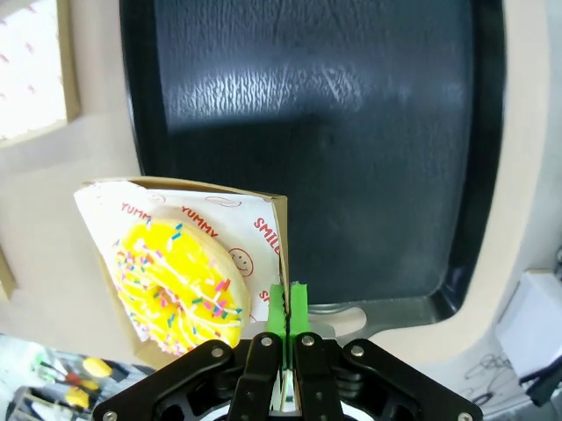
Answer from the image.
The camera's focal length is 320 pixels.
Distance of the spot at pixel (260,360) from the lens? 3.6 inches.
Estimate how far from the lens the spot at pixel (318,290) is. 12.0 inches.
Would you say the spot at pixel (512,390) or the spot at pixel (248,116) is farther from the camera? The spot at pixel (512,390).
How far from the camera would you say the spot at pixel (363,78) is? 8.5 inches.
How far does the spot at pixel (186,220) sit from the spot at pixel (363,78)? 6.5 inches.
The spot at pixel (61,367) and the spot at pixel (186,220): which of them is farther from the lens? The spot at pixel (61,367).
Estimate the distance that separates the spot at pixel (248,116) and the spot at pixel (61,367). 32.8 inches.
